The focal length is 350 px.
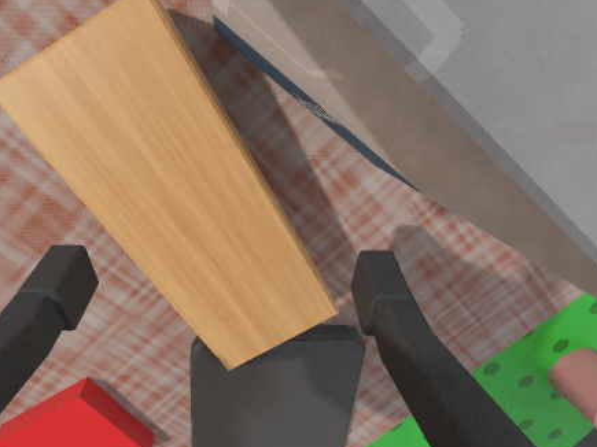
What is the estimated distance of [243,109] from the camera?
0.355 feet

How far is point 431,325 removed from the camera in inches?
6.51

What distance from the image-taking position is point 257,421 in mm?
156

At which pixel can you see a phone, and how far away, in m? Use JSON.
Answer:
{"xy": [272, 436], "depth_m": 0.162}

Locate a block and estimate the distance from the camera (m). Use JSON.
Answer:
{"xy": [169, 176], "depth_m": 0.082}

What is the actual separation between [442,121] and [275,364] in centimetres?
13.4

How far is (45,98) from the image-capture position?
2.73 inches

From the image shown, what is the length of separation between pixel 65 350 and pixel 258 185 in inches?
4.35

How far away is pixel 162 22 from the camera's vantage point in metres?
0.069

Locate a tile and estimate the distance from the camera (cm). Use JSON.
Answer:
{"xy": [74, 439], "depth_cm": 13.6}

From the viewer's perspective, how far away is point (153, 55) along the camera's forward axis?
71mm

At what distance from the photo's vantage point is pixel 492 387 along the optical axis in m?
0.197

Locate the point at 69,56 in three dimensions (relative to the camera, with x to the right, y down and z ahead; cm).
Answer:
(-4.9, -3.6, 6.8)

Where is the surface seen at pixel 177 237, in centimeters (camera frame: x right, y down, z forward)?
(-3.3, 0.4, 9.0)

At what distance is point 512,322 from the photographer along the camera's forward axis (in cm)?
17.5
